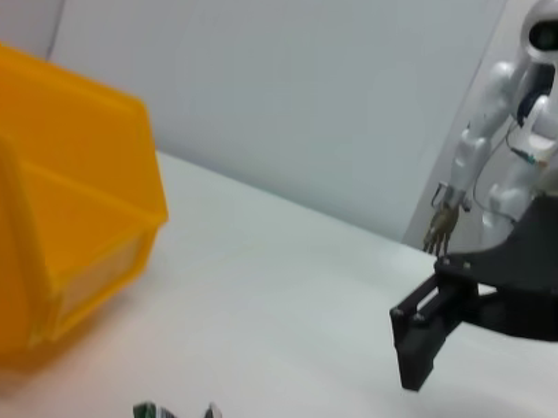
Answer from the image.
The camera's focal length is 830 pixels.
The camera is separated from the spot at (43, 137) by 48.3 cm.
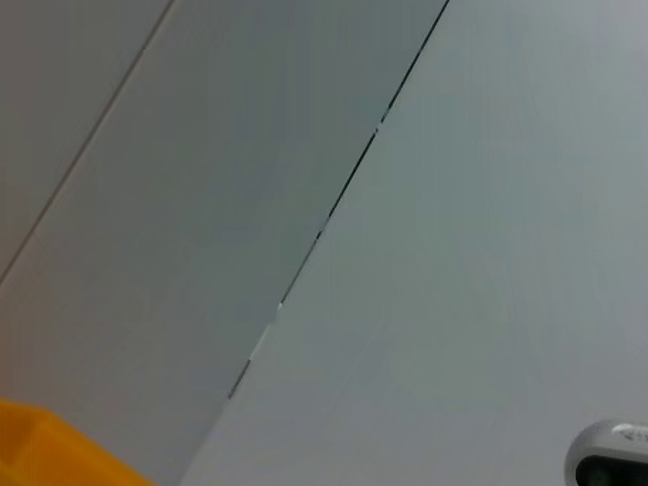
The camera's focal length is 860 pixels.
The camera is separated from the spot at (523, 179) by 86.6 cm.
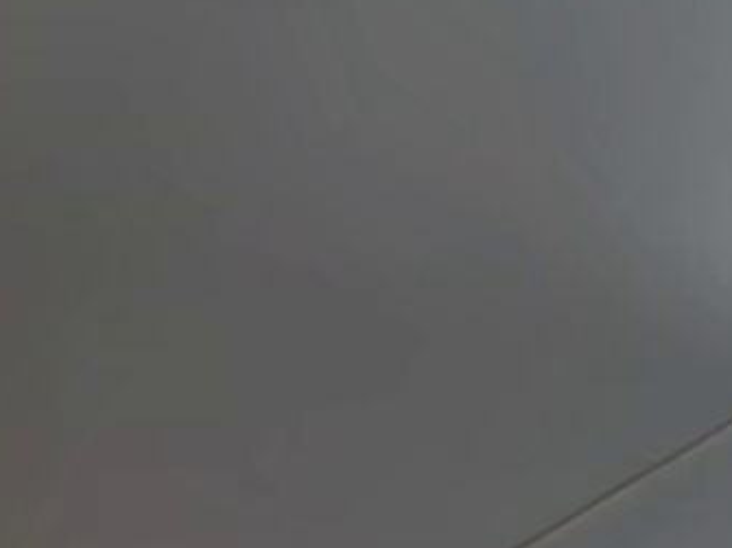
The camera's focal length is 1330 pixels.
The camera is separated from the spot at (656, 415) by 60.6 cm.
